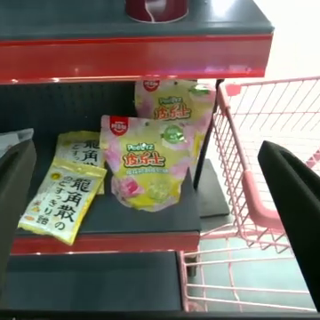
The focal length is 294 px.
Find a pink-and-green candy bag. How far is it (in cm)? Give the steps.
Position in the image: (147, 160)
Edges: (105, 162), (188, 167)
Span in the image = sqrt((188 - 105)**2 + (167 - 162)**2) = 83 px
True span ~ 15.7 cm
Distance = focal length * true span / span in the image = 294 * 15.7 / 83 = 55.6 cm
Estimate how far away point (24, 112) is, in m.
0.730
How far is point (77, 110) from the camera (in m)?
0.725
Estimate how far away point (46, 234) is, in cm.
58.5
